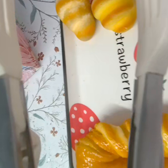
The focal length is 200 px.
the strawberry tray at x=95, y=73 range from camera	13.4 inches.
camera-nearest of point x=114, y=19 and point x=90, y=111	Point x=114, y=19.
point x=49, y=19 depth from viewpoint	15.6 inches.
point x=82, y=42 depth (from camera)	13.9 inches.
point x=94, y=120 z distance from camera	13.4 inches.
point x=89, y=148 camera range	11.9 inches.
